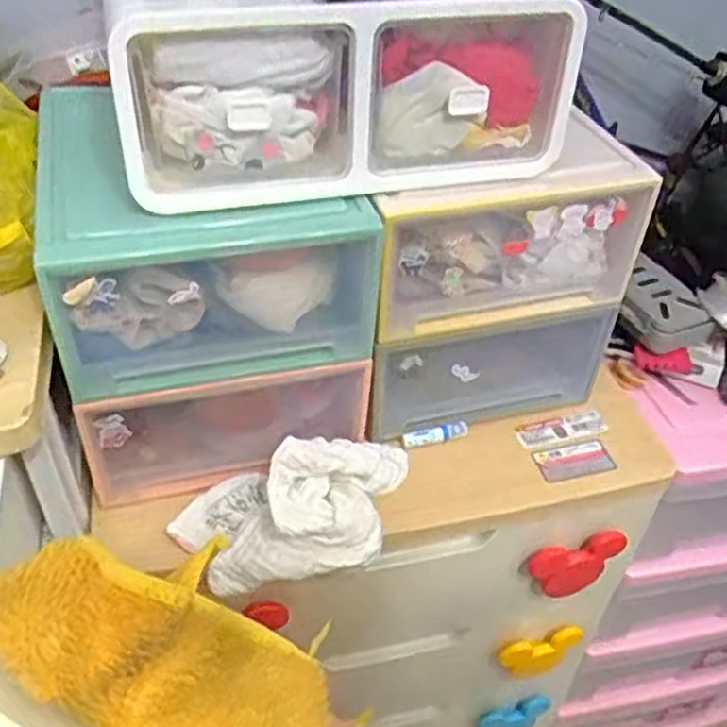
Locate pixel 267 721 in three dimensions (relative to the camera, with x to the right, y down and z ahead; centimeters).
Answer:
(-2.6, 9.7, 20.4)

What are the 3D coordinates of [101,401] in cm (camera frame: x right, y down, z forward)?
(-20.3, 3.0, 58.1)

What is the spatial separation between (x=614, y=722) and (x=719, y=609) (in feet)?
1.01

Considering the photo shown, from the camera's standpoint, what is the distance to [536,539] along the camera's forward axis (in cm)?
78.4

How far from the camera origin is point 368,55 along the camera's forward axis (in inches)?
20.25

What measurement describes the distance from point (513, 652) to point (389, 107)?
2.062ft

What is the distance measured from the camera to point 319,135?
554 millimetres

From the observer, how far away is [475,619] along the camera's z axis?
88.9 centimetres

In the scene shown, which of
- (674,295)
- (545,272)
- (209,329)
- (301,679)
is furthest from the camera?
(674,295)

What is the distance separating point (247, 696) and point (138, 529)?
19.45 inches

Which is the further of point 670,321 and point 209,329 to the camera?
point 670,321

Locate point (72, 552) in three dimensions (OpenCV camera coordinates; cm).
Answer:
(-8.9, 5.8, 23.0)

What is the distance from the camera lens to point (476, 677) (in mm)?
951

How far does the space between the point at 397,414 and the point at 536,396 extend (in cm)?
15.4

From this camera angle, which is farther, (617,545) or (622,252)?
(617,545)

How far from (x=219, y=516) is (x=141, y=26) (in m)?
0.39

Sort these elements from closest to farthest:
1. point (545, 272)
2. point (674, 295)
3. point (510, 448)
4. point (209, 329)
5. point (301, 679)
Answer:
1. point (301, 679)
2. point (209, 329)
3. point (545, 272)
4. point (510, 448)
5. point (674, 295)

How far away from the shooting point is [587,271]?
0.69 meters

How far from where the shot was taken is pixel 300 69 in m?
0.51

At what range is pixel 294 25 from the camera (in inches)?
19.03

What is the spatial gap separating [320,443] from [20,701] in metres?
0.47

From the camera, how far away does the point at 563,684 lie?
3.259 feet

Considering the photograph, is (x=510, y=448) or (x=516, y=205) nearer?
(x=516, y=205)
